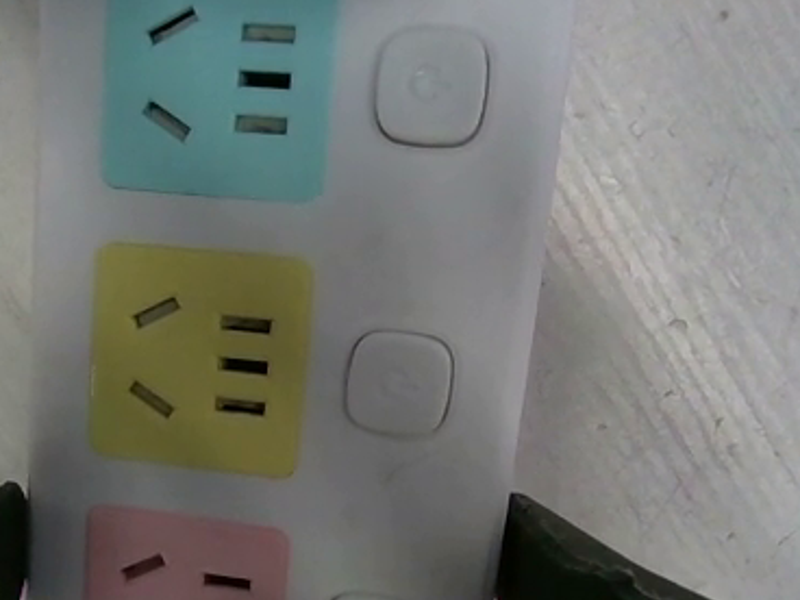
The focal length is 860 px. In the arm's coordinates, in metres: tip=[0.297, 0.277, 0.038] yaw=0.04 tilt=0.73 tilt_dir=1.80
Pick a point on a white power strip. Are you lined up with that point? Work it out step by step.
White power strip: at (281, 318)
Spot straight below the gripper: (258, 511)
Error right in the picture ≈ 0.006 m
Error up in the picture ≈ 0.035 m
Picture right, in the arm's axes = (cos(yaw), sin(yaw)) = (cos(0.04), sin(0.04)) = (0.999, 0.040)
Picture up, in the arm's axes = (-sin(yaw), cos(yaw)) = (-0.040, 0.999)
Move = error right × picture right + error up × picture up = 0.006 × (0.999, 0.040) + 0.035 × (-0.040, 0.999) = (0.005, 0.035) m
Target = tip + move = (0.297, 0.277) + (0.005, 0.035) = (0.302, 0.312) m
Length of the move = √(0.005² + 0.035²) = 0.035 m
Lined up (within 0.02 m)? 0.035 ≥ 0.02, so no
